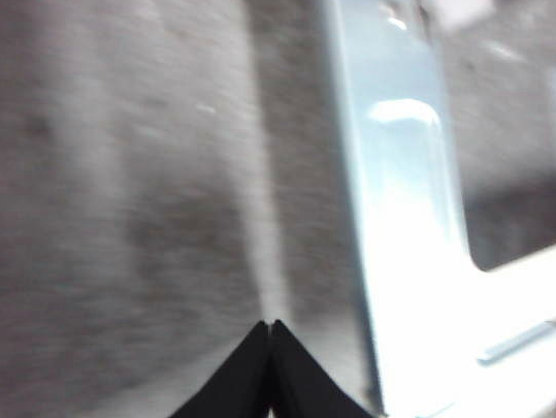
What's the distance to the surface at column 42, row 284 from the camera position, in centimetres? 10.5 cm
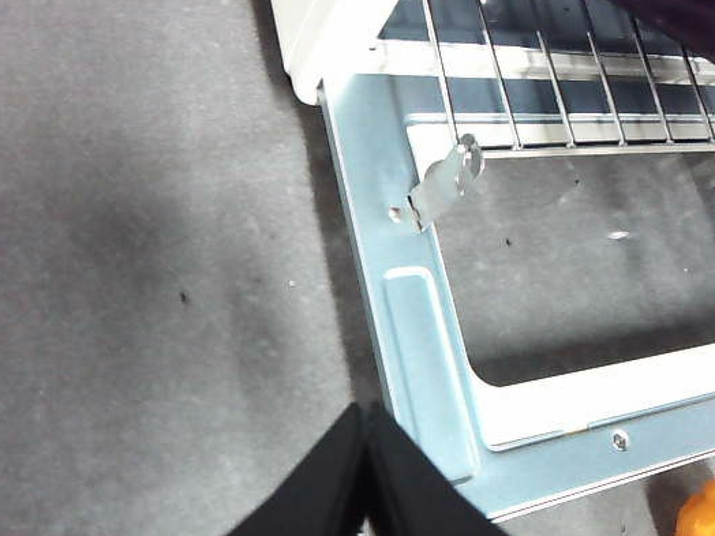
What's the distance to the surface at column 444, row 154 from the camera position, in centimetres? 24.3 cm
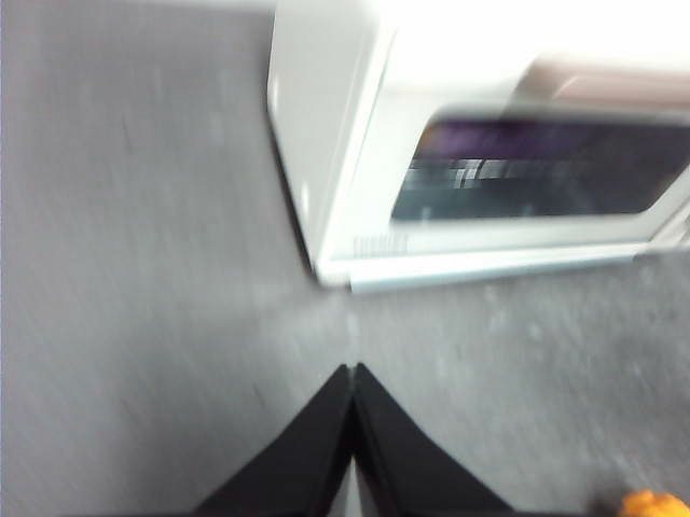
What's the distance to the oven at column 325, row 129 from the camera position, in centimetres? 29.4 cm
